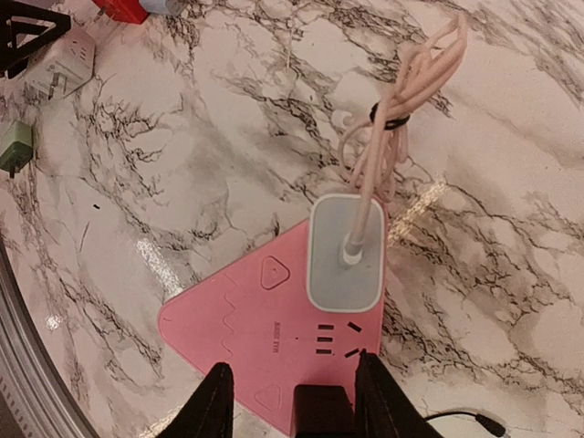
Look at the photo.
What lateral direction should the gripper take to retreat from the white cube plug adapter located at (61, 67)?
right
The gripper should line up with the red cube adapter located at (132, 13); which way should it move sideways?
left
